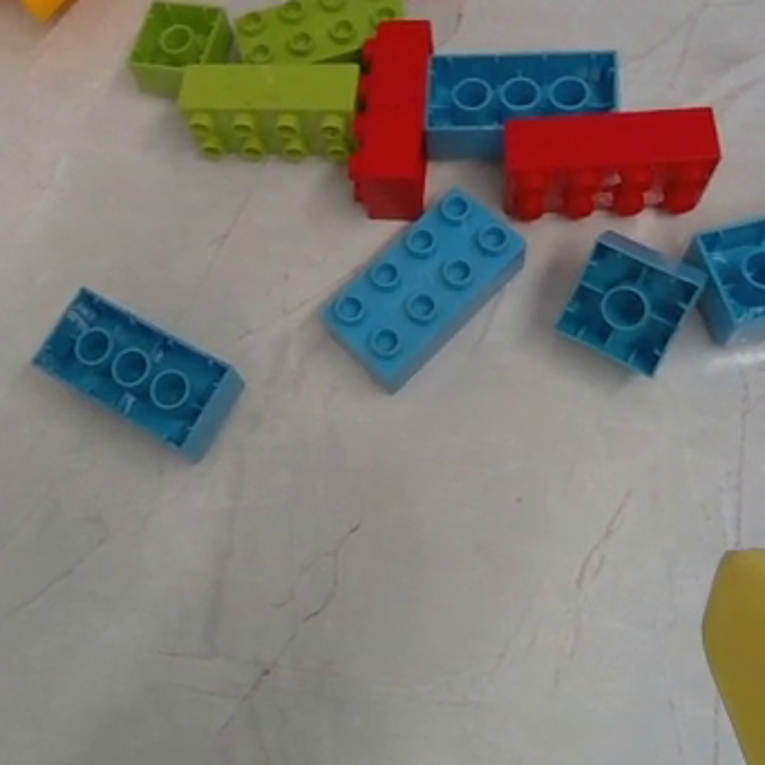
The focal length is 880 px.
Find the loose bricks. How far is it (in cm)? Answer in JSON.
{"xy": [426, 285], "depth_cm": 28.0}
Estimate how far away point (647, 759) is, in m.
0.233
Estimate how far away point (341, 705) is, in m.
0.254
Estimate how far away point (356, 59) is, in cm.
32.8
